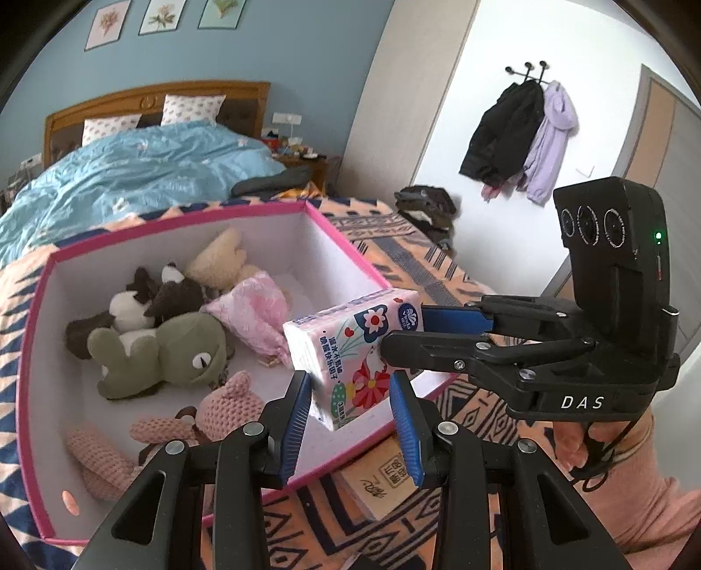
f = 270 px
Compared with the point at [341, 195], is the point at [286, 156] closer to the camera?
Yes.

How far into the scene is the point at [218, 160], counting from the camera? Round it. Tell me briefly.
From where the picture was taken, the point at [218, 160] is about 1.0 meters away.

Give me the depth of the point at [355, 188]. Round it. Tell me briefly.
The estimated depth of the point at [355, 188] from the camera is 2.2 meters.

